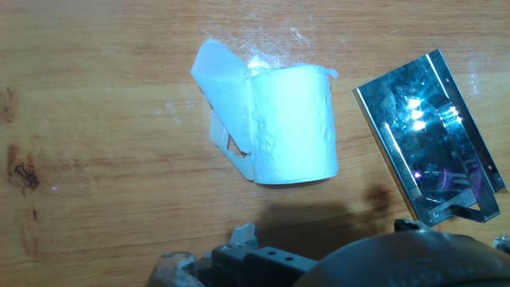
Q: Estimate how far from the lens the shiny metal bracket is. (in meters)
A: Around 0.41 m
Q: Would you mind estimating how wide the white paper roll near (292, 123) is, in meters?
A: Around 0.08 m
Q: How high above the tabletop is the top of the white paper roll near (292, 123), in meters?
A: Around 0.09 m
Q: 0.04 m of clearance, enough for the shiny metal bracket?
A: No
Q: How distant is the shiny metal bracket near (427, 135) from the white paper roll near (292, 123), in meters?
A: Around 0.18 m
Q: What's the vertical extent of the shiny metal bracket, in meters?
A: Around 0.09 m
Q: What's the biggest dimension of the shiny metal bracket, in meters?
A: Around 0.18 m
